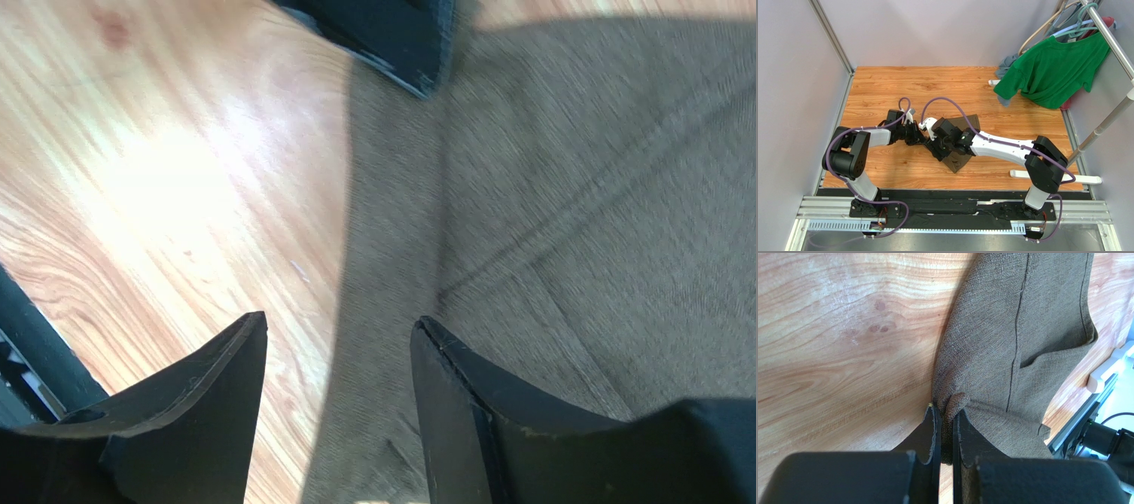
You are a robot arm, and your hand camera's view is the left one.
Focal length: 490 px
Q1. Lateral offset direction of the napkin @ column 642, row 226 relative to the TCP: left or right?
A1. I'd say right.

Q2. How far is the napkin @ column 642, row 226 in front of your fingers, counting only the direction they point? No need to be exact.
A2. 6 cm more.

